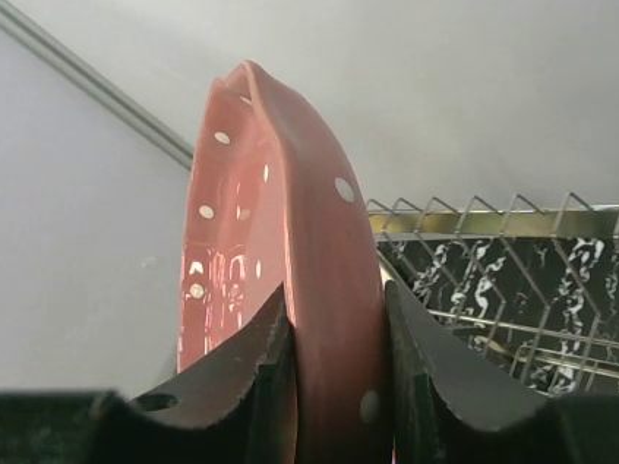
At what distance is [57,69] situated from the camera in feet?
2.944

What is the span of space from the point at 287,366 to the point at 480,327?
70.1cm

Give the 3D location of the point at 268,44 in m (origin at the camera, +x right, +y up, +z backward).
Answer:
(-0.047, 0.216, -0.661)

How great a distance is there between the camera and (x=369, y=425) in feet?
0.374

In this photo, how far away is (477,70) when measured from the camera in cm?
55.0

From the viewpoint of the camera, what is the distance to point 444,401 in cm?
6.8

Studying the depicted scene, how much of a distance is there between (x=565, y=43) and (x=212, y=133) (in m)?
0.371

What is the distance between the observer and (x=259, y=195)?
23.9 cm

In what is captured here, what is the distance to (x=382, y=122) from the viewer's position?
69.9 centimetres

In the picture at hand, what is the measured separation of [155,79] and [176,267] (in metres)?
0.327

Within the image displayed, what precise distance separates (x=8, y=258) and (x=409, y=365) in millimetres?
898

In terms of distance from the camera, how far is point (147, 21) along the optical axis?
725 mm

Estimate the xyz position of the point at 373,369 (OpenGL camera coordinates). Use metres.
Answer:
(0.013, -0.028, -0.118)

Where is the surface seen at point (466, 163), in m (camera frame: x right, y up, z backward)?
(0.196, 0.086, -0.701)

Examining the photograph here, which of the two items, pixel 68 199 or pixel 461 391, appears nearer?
pixel 461 391

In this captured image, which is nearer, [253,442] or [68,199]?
[253,442]

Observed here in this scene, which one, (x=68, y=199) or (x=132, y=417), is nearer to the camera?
(x=132, y=417)

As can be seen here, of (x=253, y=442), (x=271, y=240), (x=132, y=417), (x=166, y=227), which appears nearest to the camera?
(x=132, y=417)

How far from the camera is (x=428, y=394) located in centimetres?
7.5

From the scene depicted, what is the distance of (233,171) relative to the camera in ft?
0.808

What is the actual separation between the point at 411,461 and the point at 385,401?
3.0cm

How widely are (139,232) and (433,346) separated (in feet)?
3.068

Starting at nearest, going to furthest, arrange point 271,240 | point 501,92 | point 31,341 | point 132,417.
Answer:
point 132,417, point 271,240, point 501,92, point 31,341
